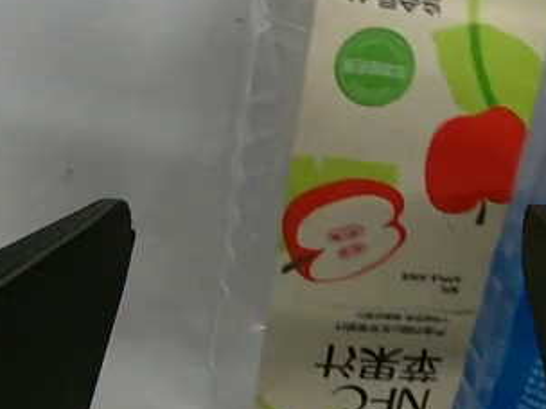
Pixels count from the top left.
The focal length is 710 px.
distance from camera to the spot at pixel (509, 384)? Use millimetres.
roughly 211 mm

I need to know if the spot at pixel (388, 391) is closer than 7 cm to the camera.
nope

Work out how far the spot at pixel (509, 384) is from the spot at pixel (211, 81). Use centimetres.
roughly 13.1 cm

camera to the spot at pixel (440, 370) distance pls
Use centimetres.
roughly 17.7 cm

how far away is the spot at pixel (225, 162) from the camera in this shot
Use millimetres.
roughly 238 mm

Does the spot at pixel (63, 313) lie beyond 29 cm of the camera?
nope

